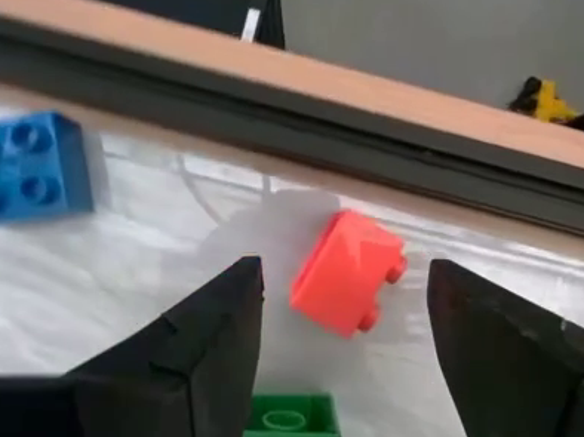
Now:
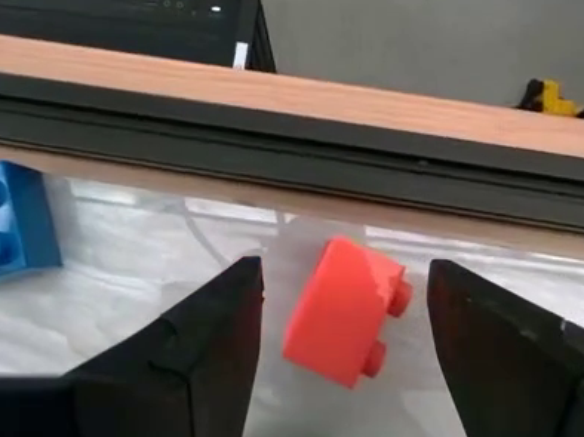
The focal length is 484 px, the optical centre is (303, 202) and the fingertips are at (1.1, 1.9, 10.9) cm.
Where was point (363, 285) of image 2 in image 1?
[364, 256]
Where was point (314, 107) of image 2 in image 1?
[333, 91]
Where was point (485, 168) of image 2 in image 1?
[483, 164]
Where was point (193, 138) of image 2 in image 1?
[222, 108]
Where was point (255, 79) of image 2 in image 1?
[279, 58]
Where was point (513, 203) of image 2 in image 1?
[504, 197]
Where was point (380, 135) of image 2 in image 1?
[391, 124]
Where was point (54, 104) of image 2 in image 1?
[96, 62]
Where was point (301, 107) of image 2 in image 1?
[321, 90]
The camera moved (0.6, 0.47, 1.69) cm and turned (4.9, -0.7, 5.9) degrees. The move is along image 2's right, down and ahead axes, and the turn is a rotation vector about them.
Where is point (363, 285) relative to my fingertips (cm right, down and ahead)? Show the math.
Same point in image 1: (364, 256)
Lens distortion: small
With the camera's turn undone = (364, 256) rotated by (-4.9, 0.7, -5.9) degrees = (378, 291)
Shift in x = 378 − 363 = 15 px
Pixels from centre = 378 − 303 = 75 px
Depth = (focal length × move right − pixels from centre × move ahead) ÷ shift = (484 × 0.6 − 75 × 1.69) ÷ 15 = (290.4 − 126.75) ÷ 15 = 163.65 ÷ 15 = 10.9 cm
Right of the camera = (x − centre x) × depth ÷ focal length = (363 − 303) × 10.9 ÷ 484 = 1.4 cm
Down from the camera = (y − centre y) × depth ÷ focal length = (285 − 202) × 10.9 ÷ 484 = 1.9 cm
From the fingertips = (right, down, depth) − fingertips = (1.4, 1.9, 10.9) − (1.1, 1.9, 10.9) = (0.3, 0.0, 0.0) cm
Between the fingers? yes
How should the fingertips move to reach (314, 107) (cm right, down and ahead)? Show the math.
Same point in image 1: (333, 91)
Lens distortion: small
With the camera's turn undone = (333, 91) rotated by (-4.9, 0.7, -5.9) degrees = (329, 131)
Shift in y = 131 − 107 = 24 px
Pixels from centre = 131 − 202 = -71 px
Depth = (focal length × move down − pixels from centre × move ahead) ÷ shift = (484 × 0.47 − (-71) × 1.69) ÷ 24 = (227.48 − (-119.99)) ÷ 24 = 347.47 ÷ 24 = 14.5 cm
Right of the camera = (x − centre x) × depth ÷ focal length = (314 − 303) × 14.5 ÷ 484 = 0.3 cm
Down from the camera = (y − centre y) × depth ÷ focal length = (107 − 202) × 14.5 ÷ 484 = -2.8 cm
From the fingertips = (right, down, depth) − fingertips = (0.3, -2.8, 14.5) − (1.1, 1.9, 10.9) = (-0.8, -4.7, 3.6) cm
Between the fingers? no
